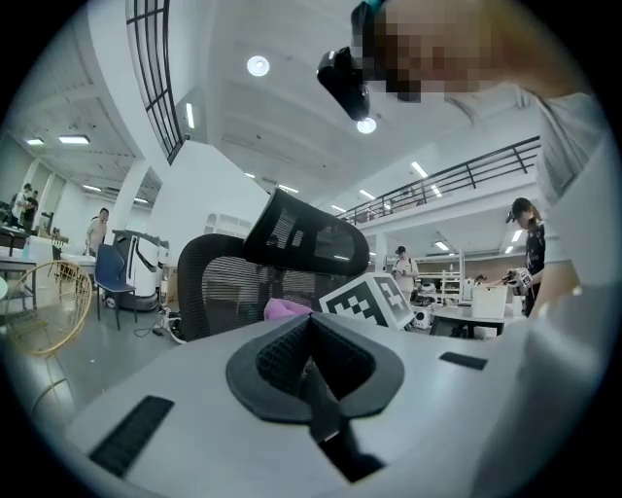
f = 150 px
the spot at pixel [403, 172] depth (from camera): 4.959 meters.
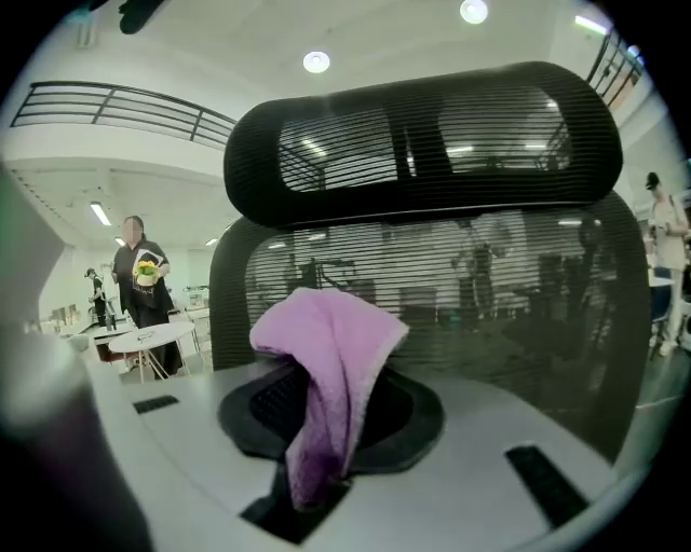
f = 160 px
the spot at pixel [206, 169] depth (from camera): 1.558 meters.
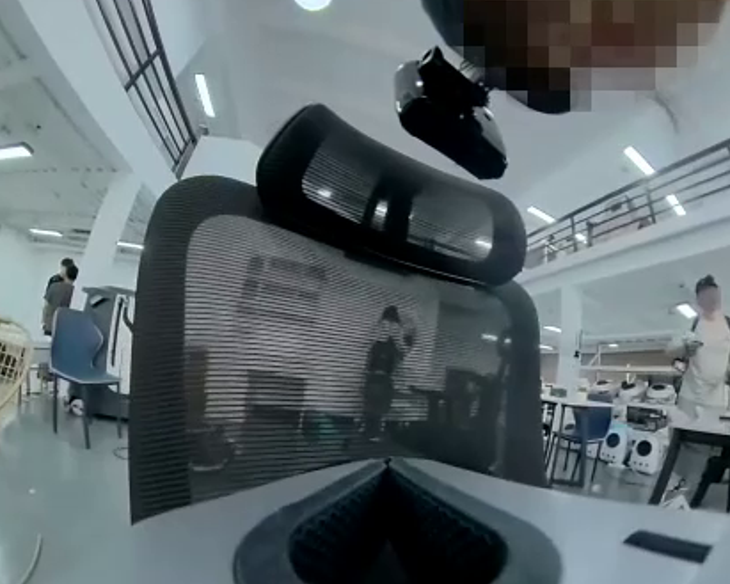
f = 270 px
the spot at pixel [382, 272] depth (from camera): 0.312 meters.
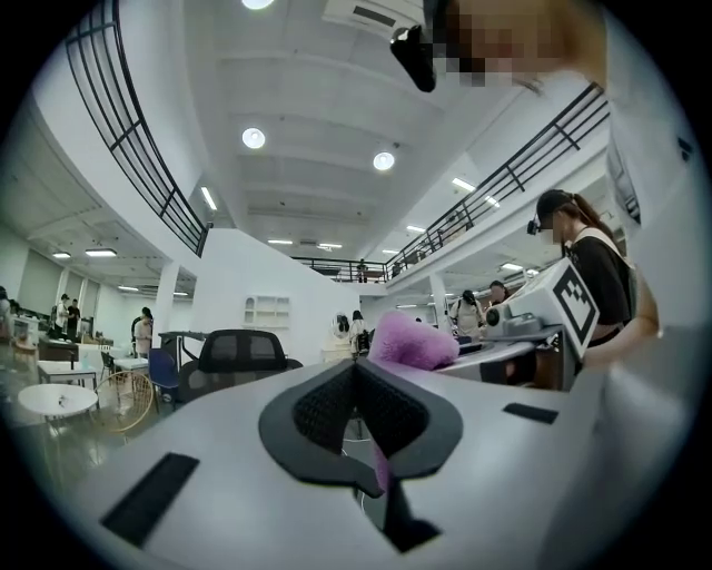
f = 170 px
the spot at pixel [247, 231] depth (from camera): 6.228 meters.
